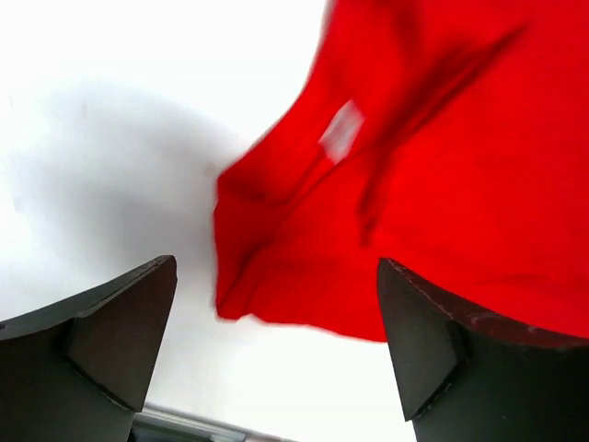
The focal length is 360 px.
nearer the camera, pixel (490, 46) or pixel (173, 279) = Pixel (173, 279).
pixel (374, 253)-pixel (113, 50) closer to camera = Pixel (113, 50).
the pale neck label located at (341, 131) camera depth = 9 inches.
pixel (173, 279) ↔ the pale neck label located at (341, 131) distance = 6 inches.
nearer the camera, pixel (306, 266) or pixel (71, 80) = Pixel (71, 80).
